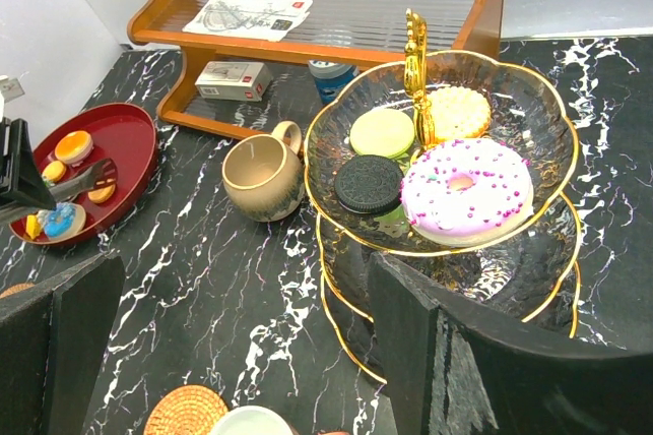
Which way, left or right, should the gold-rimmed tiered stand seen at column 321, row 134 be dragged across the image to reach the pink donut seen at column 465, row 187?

right

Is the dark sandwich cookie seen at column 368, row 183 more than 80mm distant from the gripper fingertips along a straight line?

yes

